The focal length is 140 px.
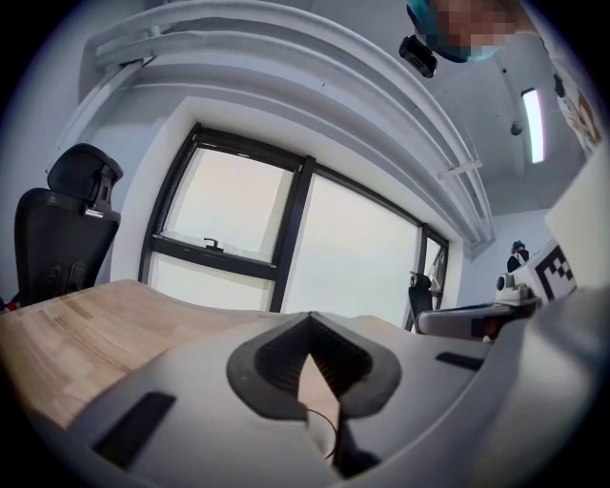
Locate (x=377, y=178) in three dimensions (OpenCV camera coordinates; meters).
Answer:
(0.584, -0.524, 1.022)

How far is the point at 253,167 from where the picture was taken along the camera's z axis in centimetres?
91.0

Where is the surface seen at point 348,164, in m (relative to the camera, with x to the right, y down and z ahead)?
(0.322, -0.590, 0.962)

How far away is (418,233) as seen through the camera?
1542mm

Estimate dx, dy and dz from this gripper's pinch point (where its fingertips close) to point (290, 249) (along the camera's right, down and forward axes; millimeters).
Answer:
(-100, -20, 785)

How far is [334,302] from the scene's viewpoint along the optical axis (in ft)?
3.590

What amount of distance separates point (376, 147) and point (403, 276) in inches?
52.68

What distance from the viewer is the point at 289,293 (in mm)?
978

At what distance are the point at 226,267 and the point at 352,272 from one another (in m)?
0.947

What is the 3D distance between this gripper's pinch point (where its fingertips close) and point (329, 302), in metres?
1.068

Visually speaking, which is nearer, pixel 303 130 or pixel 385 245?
pixel 303 130

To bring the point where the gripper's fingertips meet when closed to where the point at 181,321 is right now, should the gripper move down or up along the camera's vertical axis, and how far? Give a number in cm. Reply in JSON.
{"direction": "down", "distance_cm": 17.7}

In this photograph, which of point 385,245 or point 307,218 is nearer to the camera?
point 307,218

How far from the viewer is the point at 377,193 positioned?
48.59 inches

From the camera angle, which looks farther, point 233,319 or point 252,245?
point 252,245

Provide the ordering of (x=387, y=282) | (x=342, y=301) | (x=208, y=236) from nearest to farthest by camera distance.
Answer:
(x=208, y=236), (x=342, y=301), (x=387, y=282)

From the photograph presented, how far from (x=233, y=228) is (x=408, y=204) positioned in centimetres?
157.9

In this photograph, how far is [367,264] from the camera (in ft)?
4.003

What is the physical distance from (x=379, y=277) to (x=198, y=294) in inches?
58.13

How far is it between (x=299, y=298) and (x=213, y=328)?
707 mm

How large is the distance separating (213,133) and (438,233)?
2844 millimetres

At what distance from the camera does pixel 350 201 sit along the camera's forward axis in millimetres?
1185

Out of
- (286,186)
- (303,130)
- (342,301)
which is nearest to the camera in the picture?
(303,130)

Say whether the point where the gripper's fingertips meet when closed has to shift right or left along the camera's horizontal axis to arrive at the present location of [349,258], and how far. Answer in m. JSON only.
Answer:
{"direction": "right", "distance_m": 0.359}

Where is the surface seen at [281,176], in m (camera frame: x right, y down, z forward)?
(-0.168, -0.488, 0.980)

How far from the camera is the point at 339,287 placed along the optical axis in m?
1.116

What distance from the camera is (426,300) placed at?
3.101 ft
